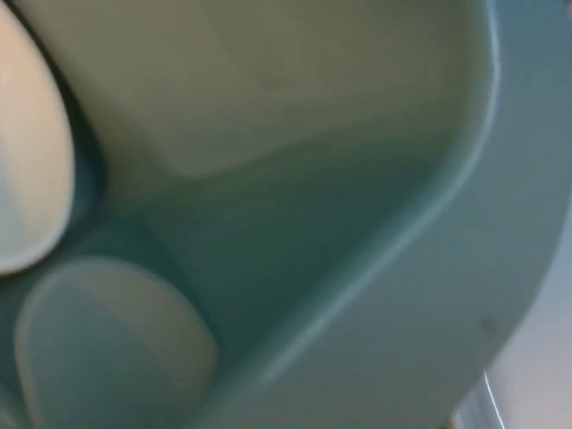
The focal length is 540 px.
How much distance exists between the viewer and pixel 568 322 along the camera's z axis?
178 millimetres

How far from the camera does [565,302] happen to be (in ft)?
0.588

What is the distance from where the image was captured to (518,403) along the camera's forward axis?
162mm

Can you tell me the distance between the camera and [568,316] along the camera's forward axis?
17.9 cm

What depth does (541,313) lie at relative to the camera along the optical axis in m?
0.174

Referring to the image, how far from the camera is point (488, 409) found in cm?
15.5
